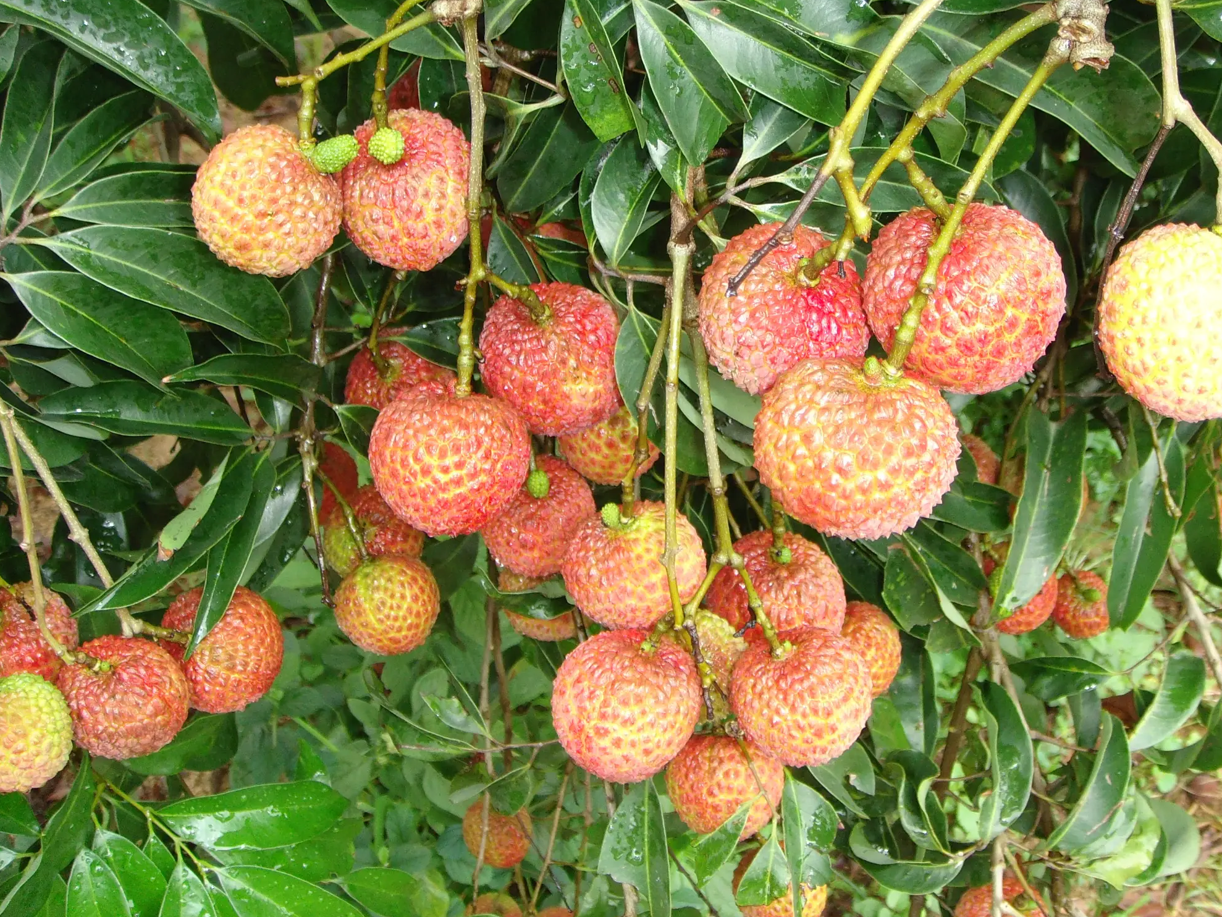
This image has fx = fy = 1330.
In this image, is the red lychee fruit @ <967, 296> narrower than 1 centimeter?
No.
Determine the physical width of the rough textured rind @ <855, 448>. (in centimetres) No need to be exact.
3 centimeters.
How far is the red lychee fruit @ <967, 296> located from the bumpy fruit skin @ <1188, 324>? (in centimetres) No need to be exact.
4 centimeters.
